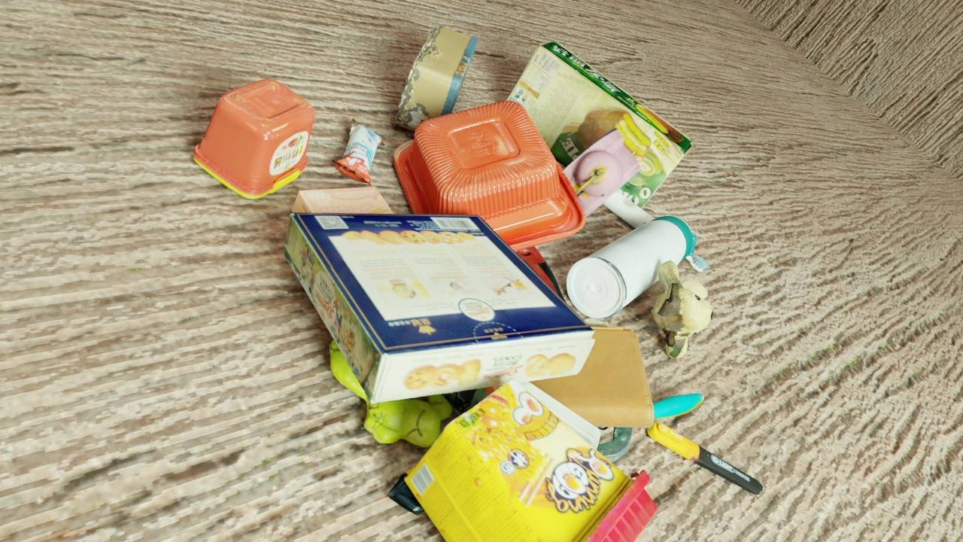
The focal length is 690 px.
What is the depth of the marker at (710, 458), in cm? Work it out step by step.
Edge pixels: (650, 427), (760, 492)
Actual size across the line of sight ≈ 11.8 cm
Size in pixels = √((760 - 650)² + (492 - 427)²) = 128 px
Depth = focal length · actual size / size in pixels = 690 · 11.8 / 128 = 63.6 cm
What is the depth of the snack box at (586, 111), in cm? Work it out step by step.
Edge pixels: (521, 74), (665, 180)
Actual size across the line of sight ≈ 24.3 cm
Size in pixels = √((665 - 521)² + (180 - 74)²) = 179 px
Depth = focal length · actual size / size in pixels = 690 · 24.3 / 179 = 93.7 cm
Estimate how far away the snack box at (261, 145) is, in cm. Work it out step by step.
Edge pixels: (286, 86), (233, 191)
Actual size across the line of sight ≈ 10.6 cm
Size in pixels = √((286 - 233)² + (191 - 86)²) = 118 px
Depth = focal length · actual size / size in pixels = 690 · 10.6 / 118 = 62.0 cm
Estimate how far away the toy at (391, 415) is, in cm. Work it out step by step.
Edge pixels: (329, 355), (451, 415)
Actual size across the line of sight ≈ 10.2 cm
Size in pixels = √((451 - 329)² + (415 - 355)²) = 136 px
Depth = focal length · actual size / size in pixels = 690 · 10.2 / 136 = 51.7 cm
